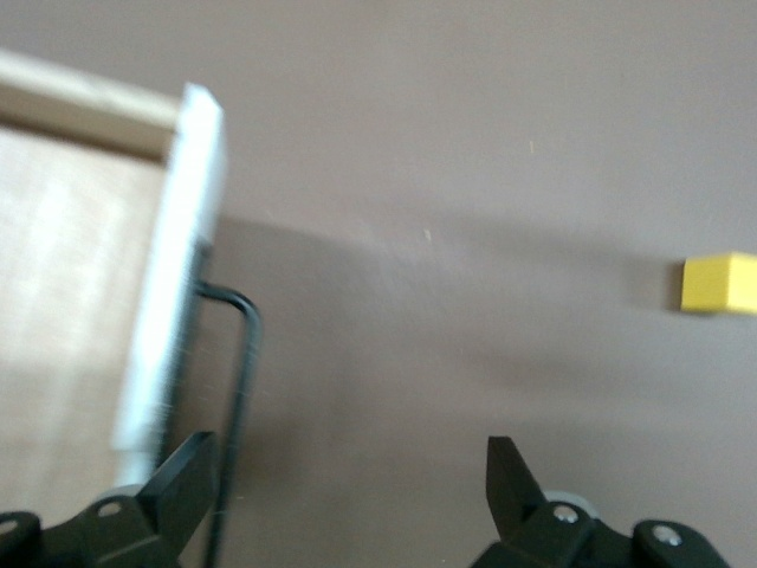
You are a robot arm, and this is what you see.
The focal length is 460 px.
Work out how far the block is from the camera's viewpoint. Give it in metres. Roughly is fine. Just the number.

0.42

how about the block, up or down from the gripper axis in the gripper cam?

up

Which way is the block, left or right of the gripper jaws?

right

